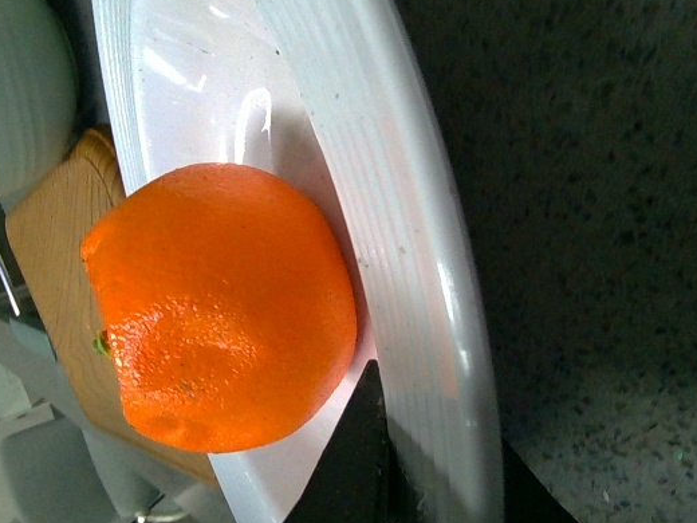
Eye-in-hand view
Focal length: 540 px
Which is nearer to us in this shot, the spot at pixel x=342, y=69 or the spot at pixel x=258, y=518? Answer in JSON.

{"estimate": "spot at pixel x=342, y=69"}

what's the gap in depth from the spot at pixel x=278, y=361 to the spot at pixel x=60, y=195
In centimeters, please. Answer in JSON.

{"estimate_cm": 22}

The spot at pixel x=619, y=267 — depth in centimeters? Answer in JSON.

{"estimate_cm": 11}

